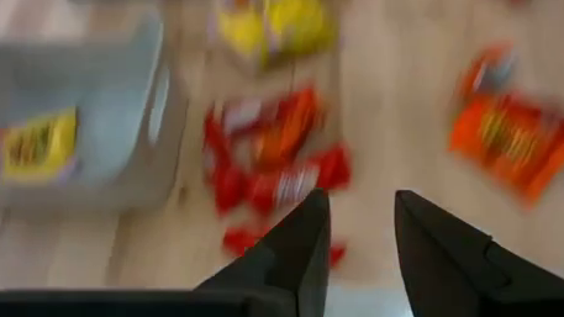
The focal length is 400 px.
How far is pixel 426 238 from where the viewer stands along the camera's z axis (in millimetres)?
79

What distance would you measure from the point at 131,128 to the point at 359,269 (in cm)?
22.6

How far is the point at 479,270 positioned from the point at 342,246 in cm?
23.6

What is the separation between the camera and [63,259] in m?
0.322

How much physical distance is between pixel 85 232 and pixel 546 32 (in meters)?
0.443

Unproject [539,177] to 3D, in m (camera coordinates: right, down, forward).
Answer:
(0.195, 0.014, 0.282)

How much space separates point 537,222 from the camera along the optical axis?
28.2 cm

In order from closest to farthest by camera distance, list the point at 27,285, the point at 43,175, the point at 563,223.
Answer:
the point at 563,223
the point at 27,285
the point at 43,175

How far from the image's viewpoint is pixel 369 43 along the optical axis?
0.373 m

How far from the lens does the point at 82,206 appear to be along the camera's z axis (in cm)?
32.0

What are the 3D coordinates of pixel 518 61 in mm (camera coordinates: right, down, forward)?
(220, -90, 344)

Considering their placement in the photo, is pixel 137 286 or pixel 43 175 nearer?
pixel 137 286

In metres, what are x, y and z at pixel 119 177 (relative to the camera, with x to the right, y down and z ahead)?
(-0.101, 0.011, 0.264)

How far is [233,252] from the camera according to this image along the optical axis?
0.296 meters

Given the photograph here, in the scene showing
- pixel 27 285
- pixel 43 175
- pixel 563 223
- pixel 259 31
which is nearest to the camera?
pixel 563 223

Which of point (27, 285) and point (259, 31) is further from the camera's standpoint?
point (259, 31)

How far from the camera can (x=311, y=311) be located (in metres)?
0.072

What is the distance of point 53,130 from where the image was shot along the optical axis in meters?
0.359

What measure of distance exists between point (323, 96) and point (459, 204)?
14.6 centimetres

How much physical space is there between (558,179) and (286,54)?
0.257 metres

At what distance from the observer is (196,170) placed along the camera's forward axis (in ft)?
1.113

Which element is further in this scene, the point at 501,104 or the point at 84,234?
the point at 84,234

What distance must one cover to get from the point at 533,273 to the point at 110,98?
1.247ft
